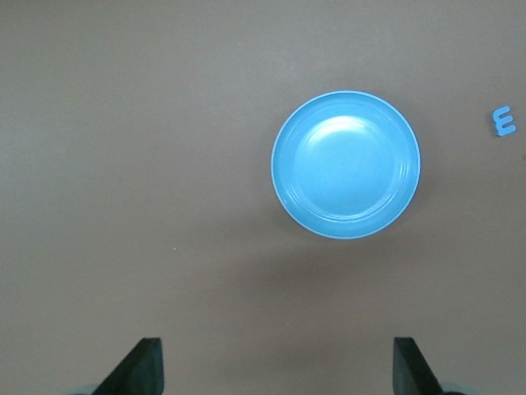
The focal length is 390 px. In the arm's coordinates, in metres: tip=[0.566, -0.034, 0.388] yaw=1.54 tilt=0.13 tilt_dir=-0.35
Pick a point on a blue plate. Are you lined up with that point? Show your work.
Blue plate: pixel (346, 153)
Spot straight below the gripper: (307, 185)
Gap right in the image ≈ 0.054 m
Gap up in the image ≈ 0.044 m
Image right, in the arm's axes = (cos(yaw), sin(yaw)) = (cos(1.54), sin(1.54)) = (0.031, 1.000)
Image up, in the arm's axes = (-sin(yaw), cos(yaw)) = (-1.000, 0.031)
Move = gap right × image right + gap up × image up = 0.054 × (0.031, 1.000) + 0.044 × (-1.000, 0.031) = (-0.042, 0.055) m
Target = tip + move = (0.566, -0.034) + (-0.042, 0.055) = (0.524, 0.021) m
Distance to move = √((-0.042)² + 0.055²) = 0.069 m
Lined up (within 0.02 m)? 0.069 ≥ 0.02, so no
